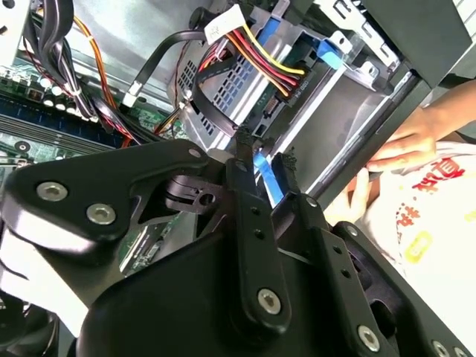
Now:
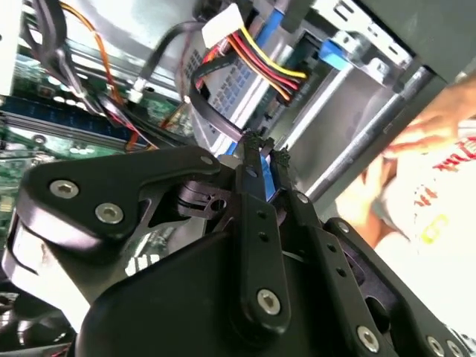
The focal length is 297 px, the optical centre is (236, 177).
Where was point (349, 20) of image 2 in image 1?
[346, 18]
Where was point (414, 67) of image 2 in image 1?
[402, 71]
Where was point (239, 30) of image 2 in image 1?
[242, 27]
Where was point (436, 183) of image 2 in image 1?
[416, 201]
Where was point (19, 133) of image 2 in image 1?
[2, 139]
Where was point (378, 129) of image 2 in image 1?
[370, 131]
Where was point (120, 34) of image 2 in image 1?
[116, 43]
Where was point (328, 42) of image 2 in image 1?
[325, 43]
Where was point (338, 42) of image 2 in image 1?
[335, 43]
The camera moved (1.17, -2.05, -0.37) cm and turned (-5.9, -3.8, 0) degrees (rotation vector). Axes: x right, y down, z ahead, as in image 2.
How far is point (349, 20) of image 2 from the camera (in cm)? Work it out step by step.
Same point in image 1: (346, 18)
Lens distortion: small
Corrected for the turn = (346, 18) rotated by (5.9, 3.8, 0) degrees = (377, -29)
Parallax in y = -29 - 20 = -49 px
Pixels from centre = -29 - 177 = -206 px
Depth = (focal length * move down - pixels from centre * move ahead) / parallax = (297 * (-2.05) - (-206) * (-0.37)) / (-49) = (-608.85 - 76.22) / (-49) = -685.07 / (-49) = 14.0 cm
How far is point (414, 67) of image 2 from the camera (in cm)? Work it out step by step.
Same point in image 1: (402, 71)
Lens distortion: small
Corrected for the turn = (402, 71) rotated by (5.9, 3.8, 0) degrees = (437, 30)
Parallax in y = 30 - 67 = -37 px
Pixels from centre = 30 - 177 = -147 px
Depth = (focal length * move down - pixels from centre * move ahead) / parallax = (297 * (-2.05) - (-147) * (-0.37)) / (-37) = (-608.85 - 54.39) / (-37) = -663.24 / (-37) = 17.9 cm
